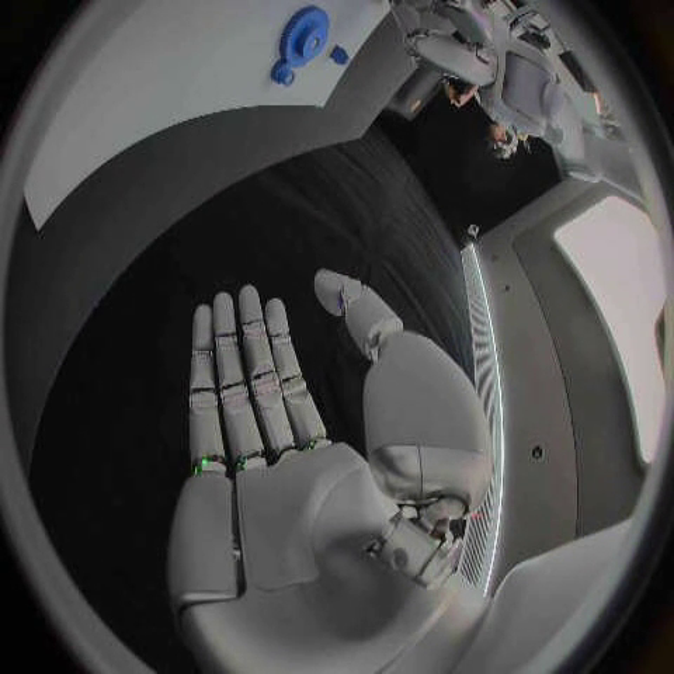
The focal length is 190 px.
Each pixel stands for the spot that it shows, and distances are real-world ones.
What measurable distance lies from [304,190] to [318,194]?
0.086 meters

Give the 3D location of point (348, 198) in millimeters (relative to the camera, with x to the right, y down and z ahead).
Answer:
(107, -672, 1035)

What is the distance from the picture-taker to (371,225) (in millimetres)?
1099

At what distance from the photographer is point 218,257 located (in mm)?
492

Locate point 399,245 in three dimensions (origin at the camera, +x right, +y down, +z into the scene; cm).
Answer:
(49.4, -53.6, 126.7)

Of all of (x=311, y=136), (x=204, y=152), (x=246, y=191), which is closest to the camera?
(x=204, y=152)

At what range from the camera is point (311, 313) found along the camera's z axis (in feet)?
2.178

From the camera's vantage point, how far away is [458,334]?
1588 mm

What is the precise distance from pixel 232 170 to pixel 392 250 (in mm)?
1149

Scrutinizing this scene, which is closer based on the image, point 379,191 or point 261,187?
point 261,187

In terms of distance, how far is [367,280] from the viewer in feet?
3.017

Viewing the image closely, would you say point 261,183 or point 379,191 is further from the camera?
point 379,191

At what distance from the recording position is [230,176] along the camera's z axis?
0.214 metres

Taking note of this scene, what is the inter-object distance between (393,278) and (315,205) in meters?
0.568

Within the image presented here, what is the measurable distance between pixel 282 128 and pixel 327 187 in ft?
2.712

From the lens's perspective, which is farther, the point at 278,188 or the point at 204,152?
the point at 278,188

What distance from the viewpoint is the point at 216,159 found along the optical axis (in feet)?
0.541

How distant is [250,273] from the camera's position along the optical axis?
559mm

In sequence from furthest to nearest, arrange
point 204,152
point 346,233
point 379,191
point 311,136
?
1. point 379,191
2. point 346,233
3. point 311,136
4. point 204,152

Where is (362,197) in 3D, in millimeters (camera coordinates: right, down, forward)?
(213, -756, 1142)

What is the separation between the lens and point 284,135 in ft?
0.800

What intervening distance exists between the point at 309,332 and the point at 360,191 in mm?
971

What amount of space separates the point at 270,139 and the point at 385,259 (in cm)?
97.0
